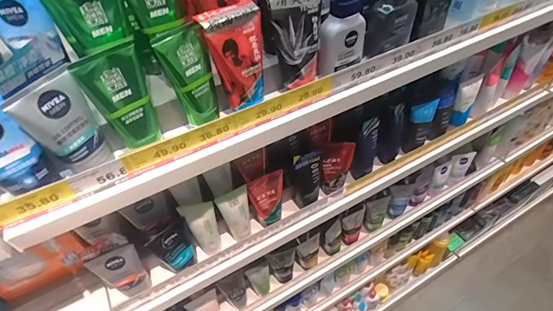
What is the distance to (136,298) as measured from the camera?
2.018 ft

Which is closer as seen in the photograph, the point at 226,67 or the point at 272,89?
the point at 226,67

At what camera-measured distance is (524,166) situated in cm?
138.5

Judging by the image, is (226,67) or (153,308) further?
(153,308)

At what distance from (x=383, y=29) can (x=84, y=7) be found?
389 mm

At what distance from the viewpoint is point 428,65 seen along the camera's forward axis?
59.9 centimetres

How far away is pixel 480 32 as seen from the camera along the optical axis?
59.9 centimetres

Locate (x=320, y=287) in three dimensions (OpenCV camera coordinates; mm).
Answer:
(144, 434, 1128)

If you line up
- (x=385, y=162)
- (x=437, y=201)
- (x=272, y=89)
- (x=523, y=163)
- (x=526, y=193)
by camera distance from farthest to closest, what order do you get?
(x=526, y=193)
(x=523, y=163)
(x=437, y=201)
(x=385, y=162)
(x=272, y=89)

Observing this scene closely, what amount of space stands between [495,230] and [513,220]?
11.8 cm

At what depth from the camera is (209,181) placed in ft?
2.08

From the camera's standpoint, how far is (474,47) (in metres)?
0.63

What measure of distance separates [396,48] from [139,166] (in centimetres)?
41.2

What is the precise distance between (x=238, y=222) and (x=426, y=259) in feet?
3.64

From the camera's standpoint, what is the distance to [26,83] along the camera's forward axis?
13.37 inches

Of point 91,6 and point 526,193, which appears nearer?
point 91,6

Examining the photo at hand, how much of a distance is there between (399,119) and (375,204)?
31.3cm

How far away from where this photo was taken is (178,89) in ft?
1.36

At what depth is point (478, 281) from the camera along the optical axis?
1577mm

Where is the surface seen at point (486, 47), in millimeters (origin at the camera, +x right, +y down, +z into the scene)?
(412, -212, 665)

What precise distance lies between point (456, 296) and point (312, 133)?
1389mm

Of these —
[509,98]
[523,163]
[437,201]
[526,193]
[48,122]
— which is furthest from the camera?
[526,193]

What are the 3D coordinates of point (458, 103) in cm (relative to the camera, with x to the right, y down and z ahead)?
(41.7, -12.0, 77.5)
